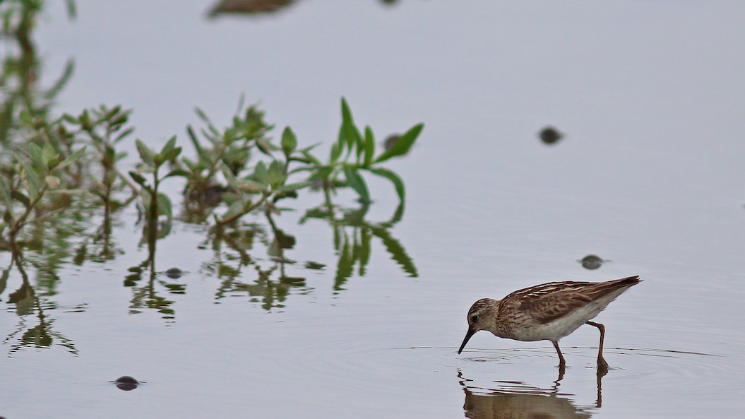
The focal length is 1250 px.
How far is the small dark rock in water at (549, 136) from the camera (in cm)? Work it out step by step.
Edge pixels: (537, 135), (564, 135)
Real span: about 33.0 cm
Span in the image = 564 - 537 = 27 px
Depth = focal length * real span / span in the image = 1250 * 33.0 / 27 = 1527.8 cm
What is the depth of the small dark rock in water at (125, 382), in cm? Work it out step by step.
Edge pixels: (111, 383), (142, 383)
Real span: about 19.0 cm
Span in the image = 142 - 111 = 31 px
Depth = focal length * real span / span in the image = 1250 * 19.0 / 31 = 766.1 cm
